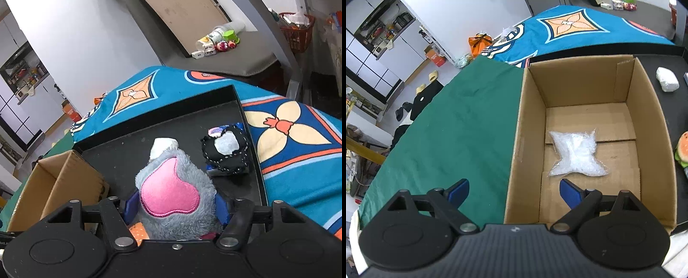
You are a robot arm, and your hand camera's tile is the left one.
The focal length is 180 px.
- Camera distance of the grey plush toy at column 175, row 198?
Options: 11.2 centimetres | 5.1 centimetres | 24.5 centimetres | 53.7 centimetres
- 11.2 centimetres
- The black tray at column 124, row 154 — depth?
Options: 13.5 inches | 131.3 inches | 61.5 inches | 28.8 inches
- 13.5 inches
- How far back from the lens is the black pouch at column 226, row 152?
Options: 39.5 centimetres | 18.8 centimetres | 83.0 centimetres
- 18.8 centimetres
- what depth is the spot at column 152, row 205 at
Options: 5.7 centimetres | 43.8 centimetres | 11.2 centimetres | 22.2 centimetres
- 11.2 centimetres
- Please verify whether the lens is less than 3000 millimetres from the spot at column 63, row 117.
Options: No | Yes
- Yes
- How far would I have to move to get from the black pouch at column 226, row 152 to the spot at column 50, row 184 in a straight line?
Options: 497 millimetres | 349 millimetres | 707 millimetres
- 349 millimetres
